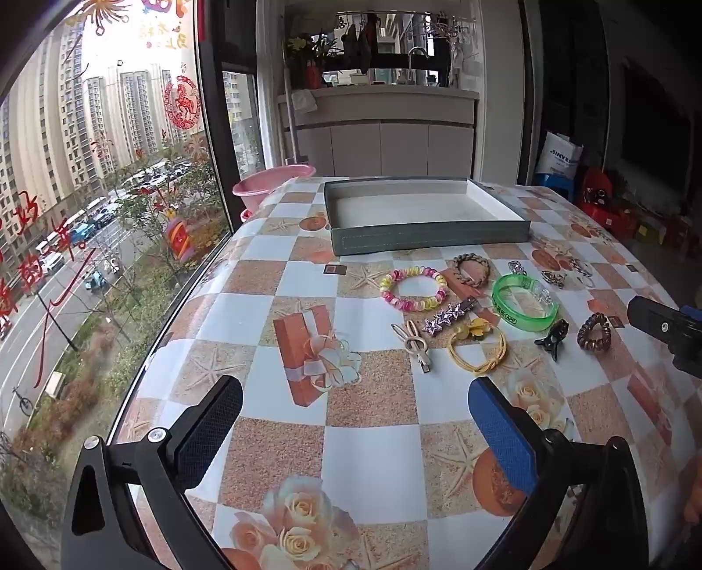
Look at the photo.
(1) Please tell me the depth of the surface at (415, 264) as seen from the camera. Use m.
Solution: 0.308
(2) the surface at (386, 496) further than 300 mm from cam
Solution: no
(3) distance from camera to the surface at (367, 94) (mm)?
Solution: 1204
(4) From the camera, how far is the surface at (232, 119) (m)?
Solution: 1.074
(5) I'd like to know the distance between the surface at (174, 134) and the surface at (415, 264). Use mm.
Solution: 1036
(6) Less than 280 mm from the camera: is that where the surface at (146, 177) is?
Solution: no
